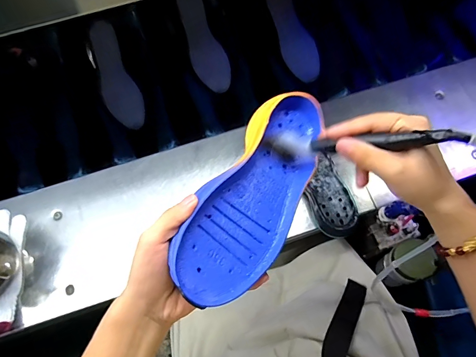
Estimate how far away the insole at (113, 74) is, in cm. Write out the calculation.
Opposite edges: (92, 23), (137, 129)
Physical size across the line of sight: about 23.0 cm
Size in the image = sqrt((137 - 92)^2 + (129 - 23)^2) = 115 px
Focal length: about 350 px
Depth = focal length * physical size / size in the image = 350 * 23.0 / 115 = 70.0 cm
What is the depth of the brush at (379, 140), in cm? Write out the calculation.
Opposite edges: (266, 147), (471, 142)
Physical size across the line of sight: about 18.3 cm
Size in the image = sqrt((471 - 266)^2 + (147 - 142)^2) = 205 px
Depth = focal length * physical size / size in the image = 350 * 18.3 / 205 = 31.2 cm
